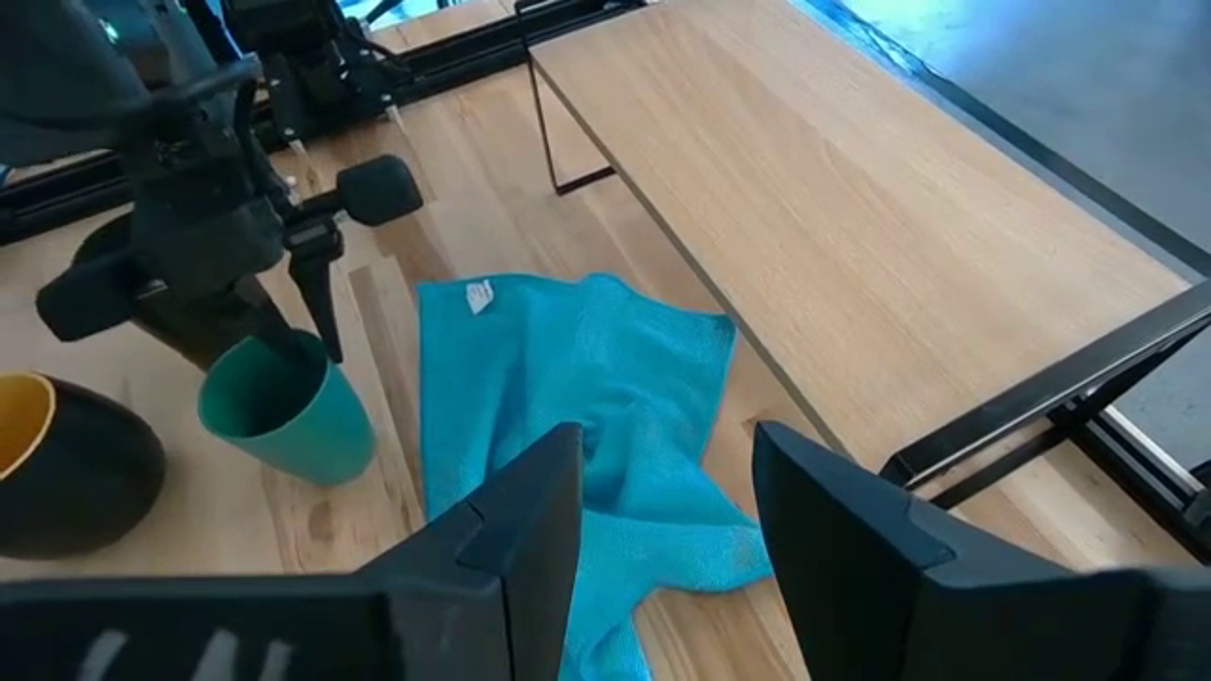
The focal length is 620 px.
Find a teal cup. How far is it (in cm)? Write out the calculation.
Position in the image: (313, 441)
Opposite edges: (217, 359), (373, 445)
Span in the image = sqrt((373 - 217)**2 + (445 - 359)**2) = 178 px
Physical span ~ 11.2 cm
Distance = focal length * physical span / span in the image = 620 * 11.2 / 178 = 39.0 cm
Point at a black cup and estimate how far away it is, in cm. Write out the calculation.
Position in the image: (82, 453)
Opposite edges: (82, 388), (82, 551)
Span in the image = 551 - 388 = 163 px
Physical span ~ 10.6 cm
Distance = focal length * physical span / span in the image = 620 * 10.6 / 163 = 40.3 cm
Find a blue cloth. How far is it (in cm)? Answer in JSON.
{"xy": [578, 352], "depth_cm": 46.0}
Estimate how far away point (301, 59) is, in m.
0.635
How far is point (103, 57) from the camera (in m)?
0.225
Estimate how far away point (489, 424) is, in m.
0.433
